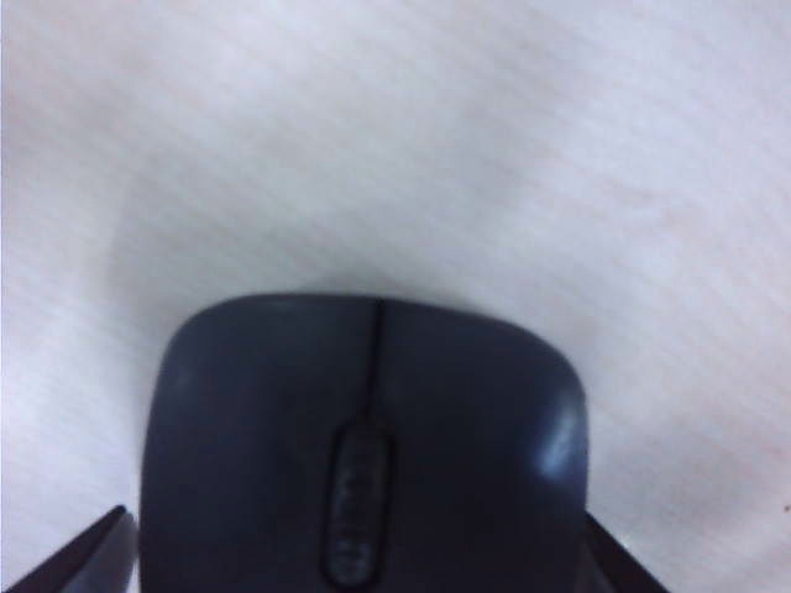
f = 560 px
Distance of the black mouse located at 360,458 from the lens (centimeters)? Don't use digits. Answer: Eight centimetres
